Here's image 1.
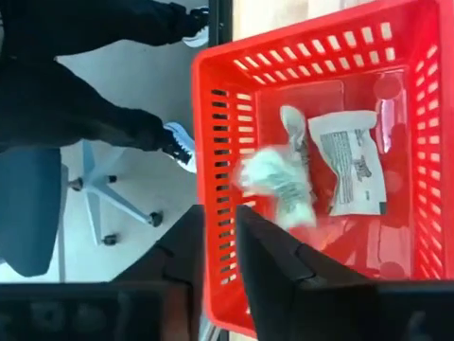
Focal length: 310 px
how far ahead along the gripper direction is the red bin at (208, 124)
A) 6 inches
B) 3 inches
B) 3 inches
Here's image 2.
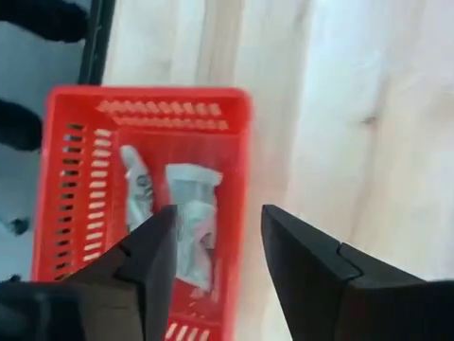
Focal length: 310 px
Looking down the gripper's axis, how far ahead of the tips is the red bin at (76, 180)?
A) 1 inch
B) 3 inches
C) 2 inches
B) 3 inches
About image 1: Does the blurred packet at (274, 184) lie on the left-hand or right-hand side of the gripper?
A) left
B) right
B) right
